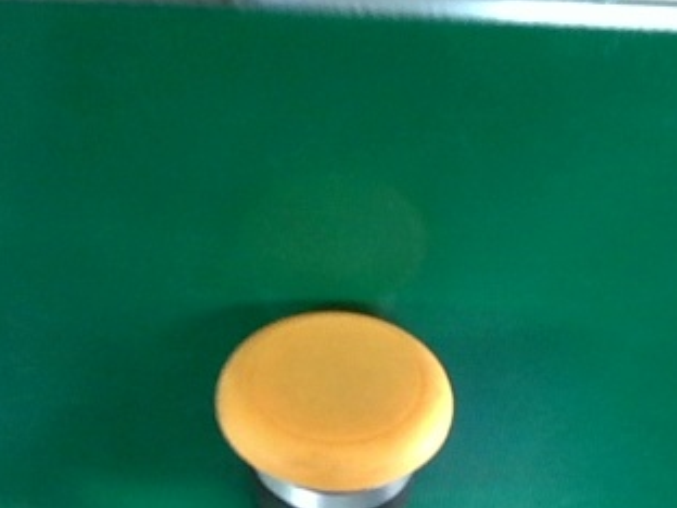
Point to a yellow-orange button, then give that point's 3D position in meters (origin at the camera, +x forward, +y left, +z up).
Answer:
(330, 404), at (0.142, 0.001, -0.026)

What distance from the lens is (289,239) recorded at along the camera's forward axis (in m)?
0.147

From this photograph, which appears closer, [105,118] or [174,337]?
[105,118]

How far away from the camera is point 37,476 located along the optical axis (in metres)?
0.179

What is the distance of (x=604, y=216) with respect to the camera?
145 mm

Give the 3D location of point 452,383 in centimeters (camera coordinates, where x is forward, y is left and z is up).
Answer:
(16.5, -2.2, -2.6)

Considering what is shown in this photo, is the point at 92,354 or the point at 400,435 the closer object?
the point at 400,435

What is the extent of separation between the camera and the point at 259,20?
0.415 feet

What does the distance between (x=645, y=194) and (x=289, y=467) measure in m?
0.076

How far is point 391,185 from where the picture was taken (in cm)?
14.1

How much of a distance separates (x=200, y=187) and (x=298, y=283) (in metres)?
0.025

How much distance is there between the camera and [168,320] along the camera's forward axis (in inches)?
6.17

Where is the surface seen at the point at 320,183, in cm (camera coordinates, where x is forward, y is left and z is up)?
(14.1, 0.3, 1.2)

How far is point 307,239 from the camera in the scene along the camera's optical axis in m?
0.147

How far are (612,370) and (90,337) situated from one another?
10.1cm

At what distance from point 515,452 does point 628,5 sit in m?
0.092

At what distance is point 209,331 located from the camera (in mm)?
158
